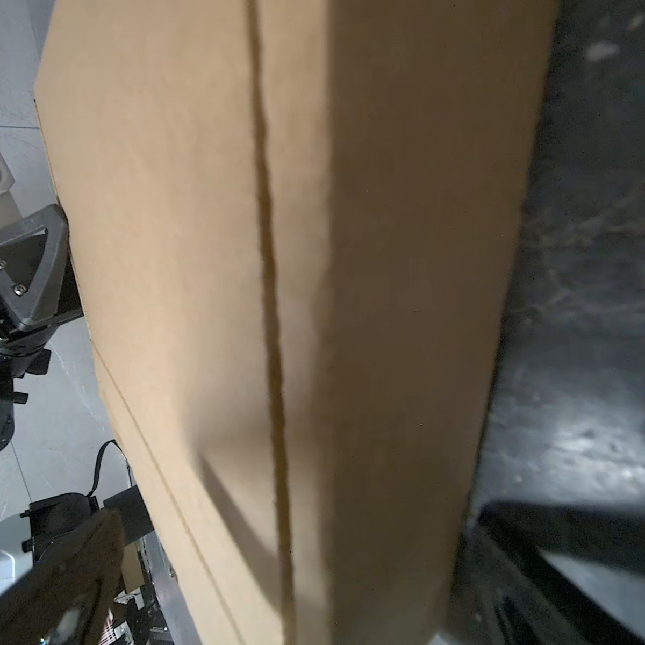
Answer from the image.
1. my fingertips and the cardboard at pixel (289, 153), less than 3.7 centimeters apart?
no
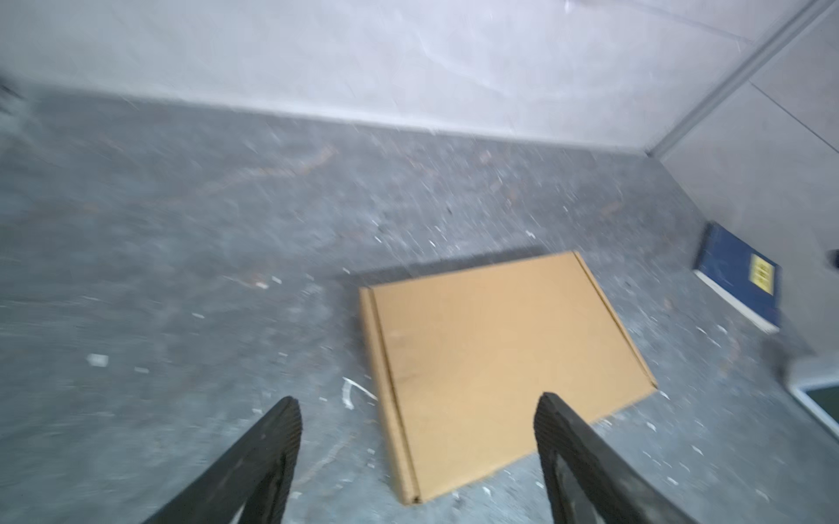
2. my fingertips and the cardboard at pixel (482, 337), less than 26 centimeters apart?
yes
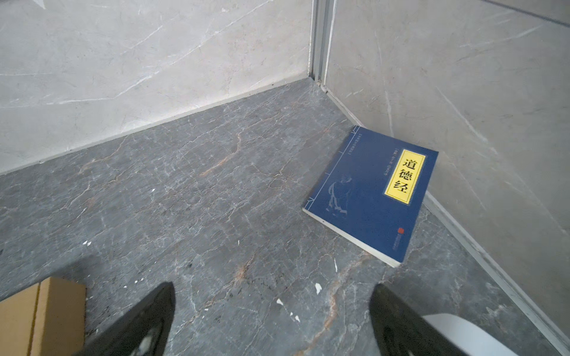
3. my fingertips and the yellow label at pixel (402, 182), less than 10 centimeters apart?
no
